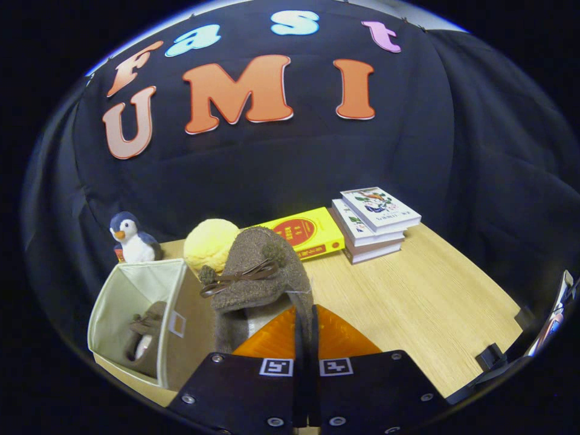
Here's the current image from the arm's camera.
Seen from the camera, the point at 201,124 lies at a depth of 538 millimetres.
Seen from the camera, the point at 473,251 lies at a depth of 674 millimetres.
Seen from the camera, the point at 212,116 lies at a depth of 528 millimetres.
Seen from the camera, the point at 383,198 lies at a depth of 583 millimetres.
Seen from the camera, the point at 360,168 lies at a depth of 712 millimetres.
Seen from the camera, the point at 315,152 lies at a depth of 658 millimetres.
